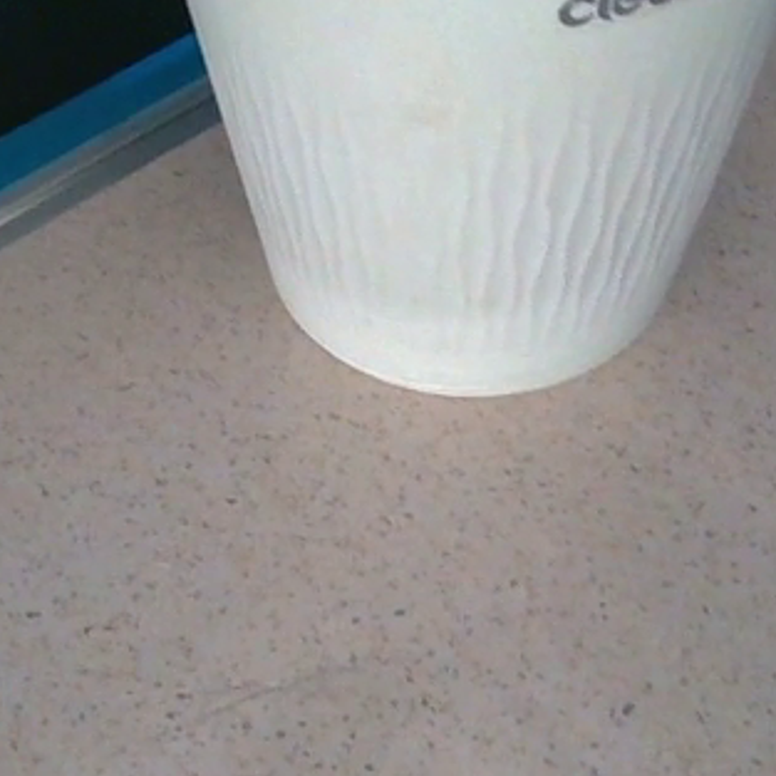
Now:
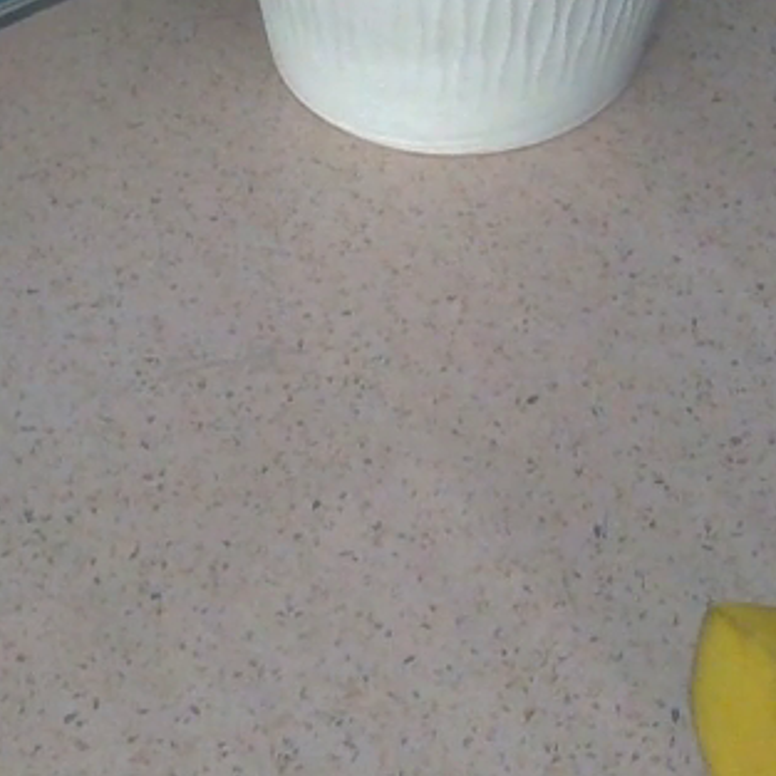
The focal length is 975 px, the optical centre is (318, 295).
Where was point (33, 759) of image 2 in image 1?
out of view
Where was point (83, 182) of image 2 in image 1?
[75, 464]
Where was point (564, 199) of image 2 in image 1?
[617, 443]
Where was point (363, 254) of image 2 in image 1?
[407, 533]
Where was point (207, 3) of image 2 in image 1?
[187, 227]
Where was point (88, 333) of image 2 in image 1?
[104, 667]
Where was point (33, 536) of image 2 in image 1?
out of view
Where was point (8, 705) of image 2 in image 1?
out of view
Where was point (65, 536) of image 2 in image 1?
out of view
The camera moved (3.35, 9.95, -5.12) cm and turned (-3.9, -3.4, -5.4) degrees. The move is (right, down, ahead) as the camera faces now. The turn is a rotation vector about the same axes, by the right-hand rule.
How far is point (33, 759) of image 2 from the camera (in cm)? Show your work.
Match in image 1: out of view, so can't triangulate
Depth ≈ 35.6 cm
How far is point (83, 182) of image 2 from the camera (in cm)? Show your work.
Match in image 1: (75, 464)
Lens distortion: small
Without the rotation = (75, 464) rotated by (3.9, 3.4, 5.4) degrees = (126, 374)
Parallax in y = 374 - 182 = 192 px
Pixels from centre = 374 - 295 = 79 px
Depth = (focal length × move down - pixels from centre × move ahead) / parallax = (975 × 9.95 - 79 × (-5.12)) / 192 = (9701.25 - (-404.48)) / 192 = 10105.73 / 192 = 52.6 cm
